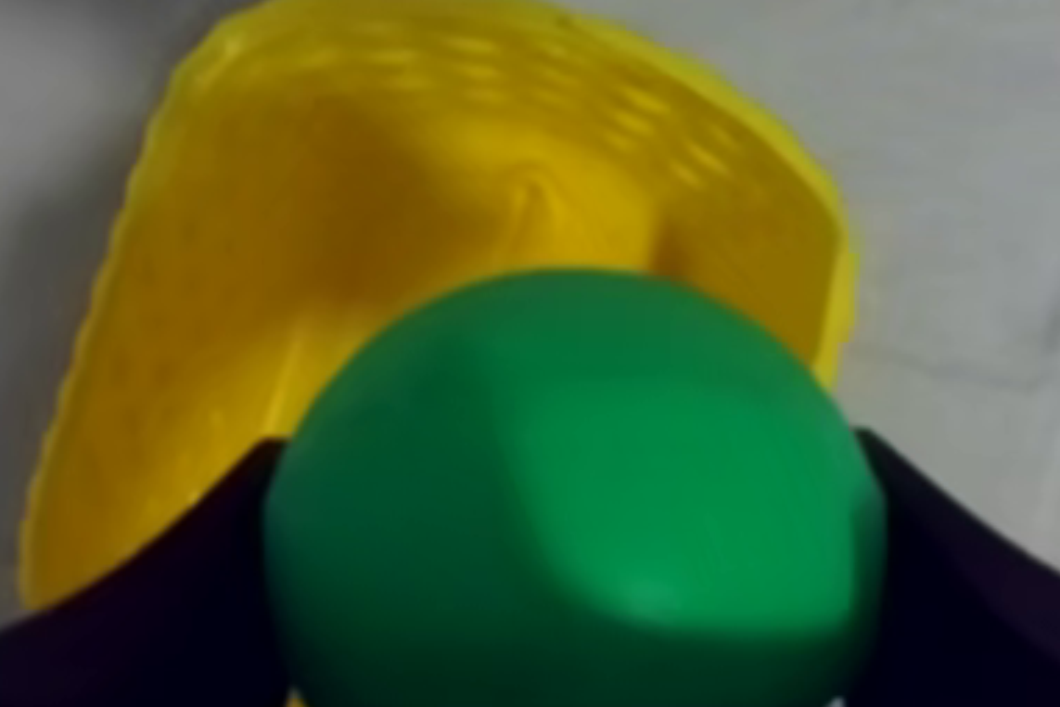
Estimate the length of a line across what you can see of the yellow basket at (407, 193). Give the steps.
True size: about 19.3 cm
Opposite edges: (85, 322), (781, 124)
Apparent size = sqrt((781 - 85)^2 + (322 - 124)^2) = 724 px
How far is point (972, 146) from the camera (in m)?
0.382
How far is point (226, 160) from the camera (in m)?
0.315
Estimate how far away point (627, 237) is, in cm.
38.1
